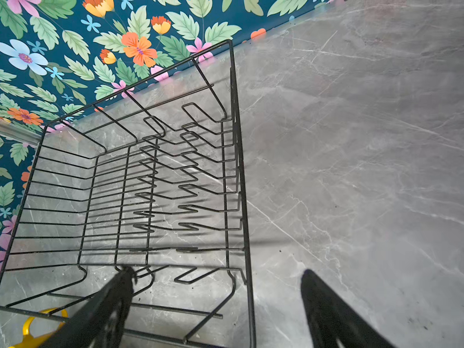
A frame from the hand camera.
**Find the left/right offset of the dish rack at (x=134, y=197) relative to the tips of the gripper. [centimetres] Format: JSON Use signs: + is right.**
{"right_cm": -16.4}

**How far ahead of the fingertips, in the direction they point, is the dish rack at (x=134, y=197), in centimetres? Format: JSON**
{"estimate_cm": 28.2}

